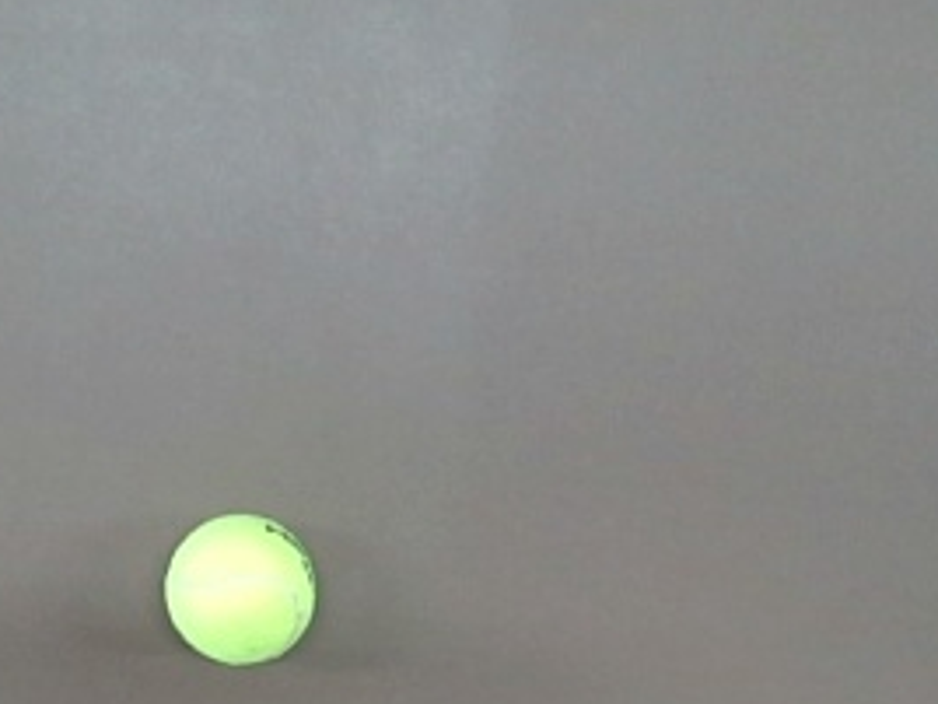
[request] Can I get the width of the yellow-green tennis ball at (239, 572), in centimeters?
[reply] about 6.5 centimeters
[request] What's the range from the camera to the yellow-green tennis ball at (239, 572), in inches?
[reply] about 22.9 inches
